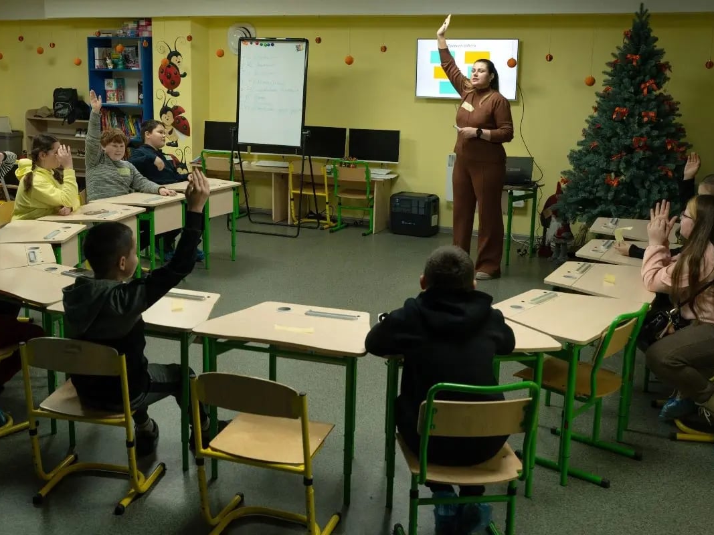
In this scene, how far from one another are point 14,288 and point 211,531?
58.4 inches

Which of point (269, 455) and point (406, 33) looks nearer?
point (269, 455)

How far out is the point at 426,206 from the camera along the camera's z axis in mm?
7973

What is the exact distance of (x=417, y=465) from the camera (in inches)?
95.6

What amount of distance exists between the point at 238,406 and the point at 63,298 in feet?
3.21

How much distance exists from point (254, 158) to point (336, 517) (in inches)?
264

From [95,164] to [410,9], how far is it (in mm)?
3611

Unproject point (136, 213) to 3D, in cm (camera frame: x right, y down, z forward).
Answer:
(-154, -38, 534)

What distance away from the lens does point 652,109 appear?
20.9 feet

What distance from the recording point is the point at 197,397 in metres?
2.42

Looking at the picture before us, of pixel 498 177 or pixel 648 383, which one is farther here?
pixel 498 177

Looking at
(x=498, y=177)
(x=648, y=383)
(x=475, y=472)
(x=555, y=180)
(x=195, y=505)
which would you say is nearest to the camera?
(x=475, y=472)

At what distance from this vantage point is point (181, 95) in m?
8.81

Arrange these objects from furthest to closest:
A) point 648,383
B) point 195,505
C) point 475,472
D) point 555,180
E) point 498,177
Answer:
point 555,180 > point 498,177 > point 648,383 > point 195,505 > point 475,472

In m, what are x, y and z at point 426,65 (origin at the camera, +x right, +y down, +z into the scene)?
(0.73, -2.11, 8.00)

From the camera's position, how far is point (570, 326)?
311 cm

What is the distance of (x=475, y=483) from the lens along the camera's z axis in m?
2.34

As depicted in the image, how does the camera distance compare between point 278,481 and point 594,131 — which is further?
point 594,131

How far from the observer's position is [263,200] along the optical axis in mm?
9189

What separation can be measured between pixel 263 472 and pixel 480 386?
116cm

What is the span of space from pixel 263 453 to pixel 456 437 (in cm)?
62

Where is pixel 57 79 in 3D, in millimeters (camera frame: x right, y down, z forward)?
(-3814, -2388, 9736)

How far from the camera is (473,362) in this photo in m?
2.42
